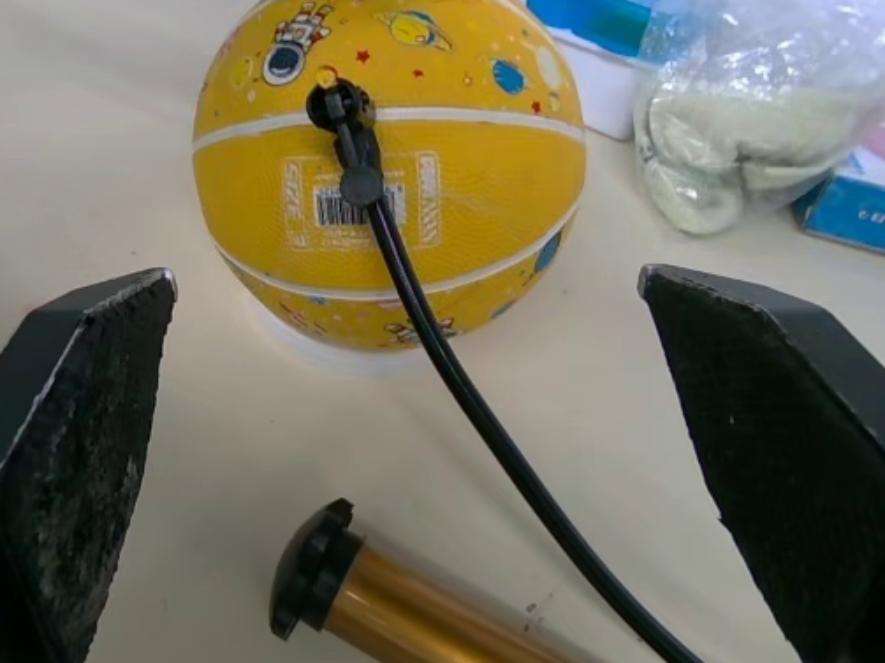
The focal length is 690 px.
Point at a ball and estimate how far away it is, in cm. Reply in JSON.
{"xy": [475, 120], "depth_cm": 23.8}
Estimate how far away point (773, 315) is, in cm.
7.4
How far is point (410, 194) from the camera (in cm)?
23.6
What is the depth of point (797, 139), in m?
0.412
